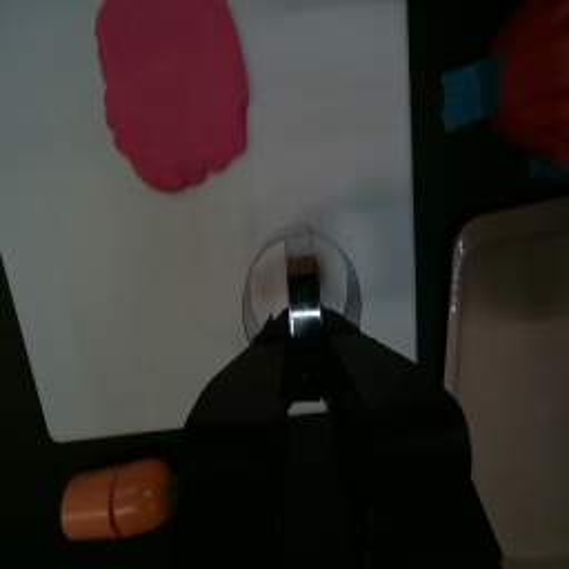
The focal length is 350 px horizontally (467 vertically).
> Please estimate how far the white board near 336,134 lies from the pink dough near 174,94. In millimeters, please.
97
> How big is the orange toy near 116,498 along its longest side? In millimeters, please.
78
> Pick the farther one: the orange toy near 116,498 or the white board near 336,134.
orange toy
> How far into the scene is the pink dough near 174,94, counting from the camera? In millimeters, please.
203
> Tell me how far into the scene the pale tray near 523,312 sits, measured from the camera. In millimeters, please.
226
